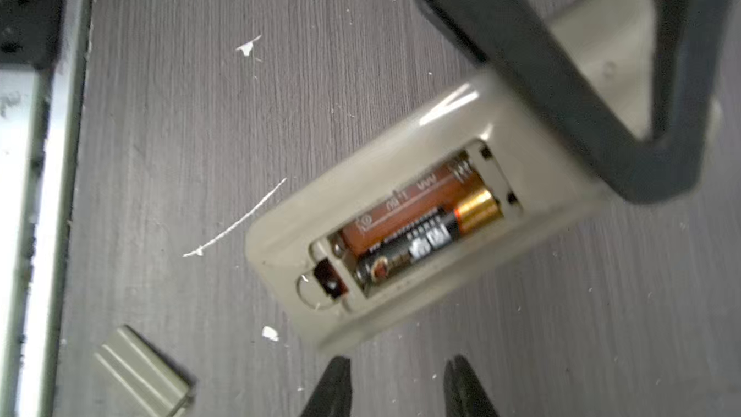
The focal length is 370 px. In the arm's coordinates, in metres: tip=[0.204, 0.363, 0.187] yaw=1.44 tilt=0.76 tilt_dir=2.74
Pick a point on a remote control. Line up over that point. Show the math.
Remote control: at (290, 224)
Going straight down, the gripper lands at: (334, 306)
Gap right in the picture ≈ -0.029 m
Gap up in the picture ≈ 0.036 m
Picture right, in the arm's axes = (cos(yaw), sin(yaw)) = (cos(1.44), sin(1.44)) = (0.130, 0.991)
Picture up, in the arm's axes = (-sin(yaw), cos(yaw)) = (-0.991, 0.130)
Move = gap right × picture right + gap up × picture up = -0.029 × (0.130, 0.991) + 0.036 × (-0.991, 0.130) = (-0.039, -0.024) m
Goal = tip + move = (0.204, 0.363) + (-0.039, -0.024) = (0.165, 0.339) m
Distance to move = √((-0.039)² + (-0.024)²) = 0.046 m
Lined up already (within 0.02 m)? 0.046 ≥ 0.02, so no
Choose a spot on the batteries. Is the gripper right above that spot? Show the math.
Batteries: at (428, 239)
Going straight down, the gripper lands at: (334, 306)
Gap right in the picture ≈ 0.008 m
Gap up in the picture ≈ 0.031 m
Picture right, in the arm's axes = (cos(yaw), sin(yaw)) = (cos(1.44), sin(1.44)) = (0.130, 0.991)
Picture up, in the arm's axes = (-sin(yaw), cos(yaw)) = (-0.991, 0.130)
Move = gap right × picture right + gap up × picture up = 0.008 × (0.130, 0.991) + 0.031 × (-0.991, 0.130) = (-0.030, 0.012) m
Goal = tip + move = (0.204, 0.363) + (-0.030, 0.012) = (0.174, 0.375) m
Distance to move = √((-0.030)² + 0.012²) = 0.032 m
Lined up (within 0.02 m)? 0.032 ≥ 0.02, so no
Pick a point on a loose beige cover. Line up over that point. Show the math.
Loose beige cover: at (144, 373)
Going straight down, the gripper lands at: (334, 306)
Gap right in the picture ≈ -0.111 m
Gap up in the picture ≈ -0.033 m
Picture right, in the arm's axes = (cos(yaw), sin(yaw)) = (cos(1.44), sin(1.44)) = (0.130, 0.991)
Picture up, in the arm's axes = (-sin(yaw), cos(yaw)) = (-0.991, 0.130)
Move = gap right × picture right + gap up × picture up = -0.111 × (0.130, 0.991) + (-0.033) × (-0.991, 0.130) = (0.018, -0.114) m
Goal = tip + move = (0.204, 0.363) + (0.018, -0.114) = (0.222, 0.249) m
Distance to move = √(0.018² + (-0.114)²) = 0.115 m
Lined up already (within 0.02 m)? 0.115 ≥ 0.02, so no
